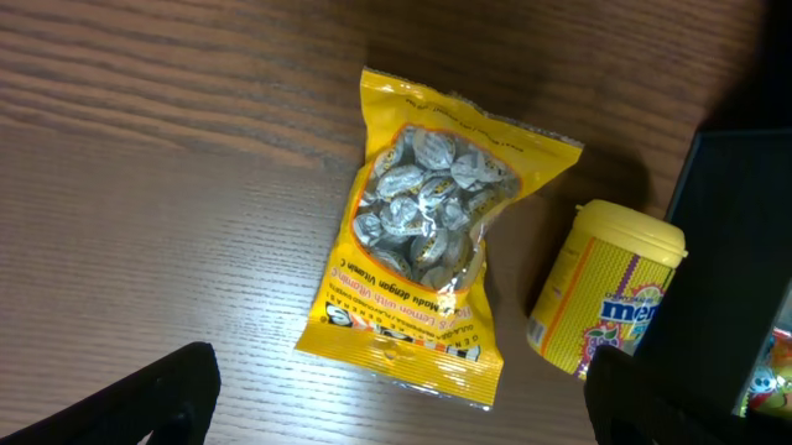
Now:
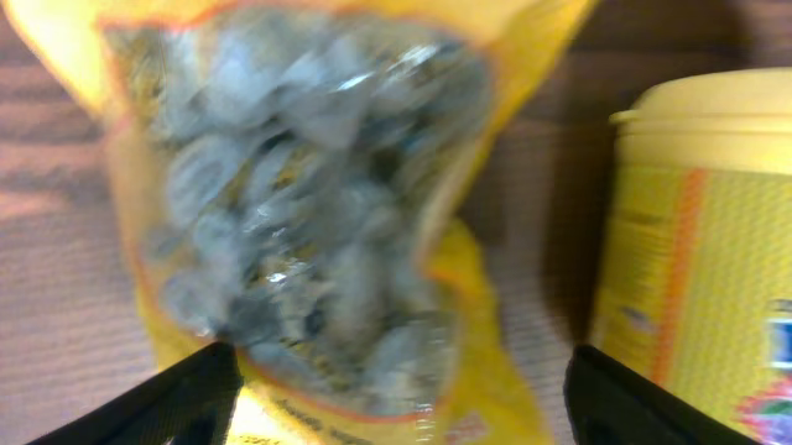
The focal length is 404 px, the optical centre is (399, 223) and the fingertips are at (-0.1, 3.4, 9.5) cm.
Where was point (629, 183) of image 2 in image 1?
[572, 236]
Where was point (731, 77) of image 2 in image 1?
[618, 208]
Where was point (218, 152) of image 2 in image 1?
[418, 173]
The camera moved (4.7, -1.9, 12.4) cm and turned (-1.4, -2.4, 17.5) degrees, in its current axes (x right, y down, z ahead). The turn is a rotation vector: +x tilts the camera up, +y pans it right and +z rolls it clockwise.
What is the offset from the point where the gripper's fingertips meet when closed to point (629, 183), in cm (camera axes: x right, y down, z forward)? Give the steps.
Same point in image 1: (572, 236)
Lens distortion: small
Corrected for the turn = (572, 236) rotated by (1.4, 2.4, -17.5) degrees = (587, 170)
Shift in x = 587 - 629 = -42 px
Pixels from centre = 587 - 399 = 188 px
Depth = (focal length * move right - pixels from centre * move ahead) / shift = (404 * 4.7 - 188 * 12.4) / (-42) = (1898.8 - 2331.2) / (-42) = -432.4 / (-42) = 10.3 cm
Right of the camera = (x - centre x) * depth / focal length = (629 - 399) * 10.3 / 404 = 5.9 cm
Down from the camera = (y - centre y) * depth / focal length = (183 - 223) * 10.3 / 404 = -1.0 cm
Offset = (right, down, depth) - fingertips = (5.9, -1.0, 10.3) - (-0.1, 3.4, 9.5) = (6.0, -4.4, 0.8) cm
Would closing now pinch that exact spot? no
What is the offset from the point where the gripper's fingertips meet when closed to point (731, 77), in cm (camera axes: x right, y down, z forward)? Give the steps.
Same point in image 1: (618, 208)
Lens distortion: small
Corrected for the turn = (618, 208) rotated by (1.4, 2.4, -17.5) degrees = (624, 128)
Shift in x = 624 - 731 = -107 px
Pixels from centre = 624 - 399 = 225 px
Depth = (focal length * move right - pixels from centre * move ahead) / shift = (404 * 4.7 - 225 * 12.4) / (-107) = (1898.8 - 2790) / (-107) = -891.2 / (-107) = 8.3 cm
Right of the camera: about 7.0 cm
Down from the camera: about -3.1 cm
Offset = (right, down, depth) - fingertips = (7.0, -3.1, 8.3) - (-0.1, 3.4, 9.5) = (7.1, -6.5, -1.2) cm
Would closing now pinch that exact spot? no
